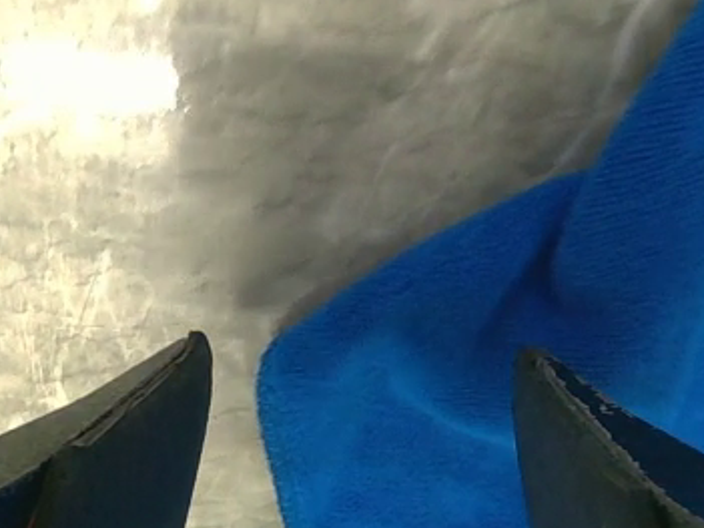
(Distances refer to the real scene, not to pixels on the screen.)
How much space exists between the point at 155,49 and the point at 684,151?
9.7 cm

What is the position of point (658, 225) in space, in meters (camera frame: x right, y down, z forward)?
(0.059, -0.007, 0.148)

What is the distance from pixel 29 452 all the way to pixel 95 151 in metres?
0.073

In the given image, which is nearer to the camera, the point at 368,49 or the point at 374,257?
the point at 368,49

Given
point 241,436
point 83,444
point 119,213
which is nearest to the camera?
point 83,444

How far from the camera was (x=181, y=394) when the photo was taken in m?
0.133

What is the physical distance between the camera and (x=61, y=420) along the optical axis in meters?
0.103

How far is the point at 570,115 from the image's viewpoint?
14.4 cm

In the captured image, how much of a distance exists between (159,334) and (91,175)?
0.126ft

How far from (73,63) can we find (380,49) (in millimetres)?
54

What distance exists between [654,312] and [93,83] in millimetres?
117

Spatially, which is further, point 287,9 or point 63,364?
point 63,364

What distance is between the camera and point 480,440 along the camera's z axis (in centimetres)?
18.0

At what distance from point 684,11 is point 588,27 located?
0.017 metres

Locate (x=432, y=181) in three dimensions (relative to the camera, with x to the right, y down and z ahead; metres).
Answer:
(0.016, -0.016, 0.151)

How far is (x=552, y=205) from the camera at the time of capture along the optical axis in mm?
151

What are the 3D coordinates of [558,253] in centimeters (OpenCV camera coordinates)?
(4.1, -0.2, 15.3)

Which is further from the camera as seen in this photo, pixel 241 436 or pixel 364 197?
pixel 241 436

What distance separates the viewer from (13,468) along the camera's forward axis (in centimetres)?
8.6

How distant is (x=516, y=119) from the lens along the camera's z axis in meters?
0.145

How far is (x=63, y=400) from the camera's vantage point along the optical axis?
18.2cm

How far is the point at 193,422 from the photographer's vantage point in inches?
5.57

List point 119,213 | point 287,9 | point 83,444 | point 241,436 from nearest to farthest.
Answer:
point 83,444, point 287,9, point 119,213, point 241,436
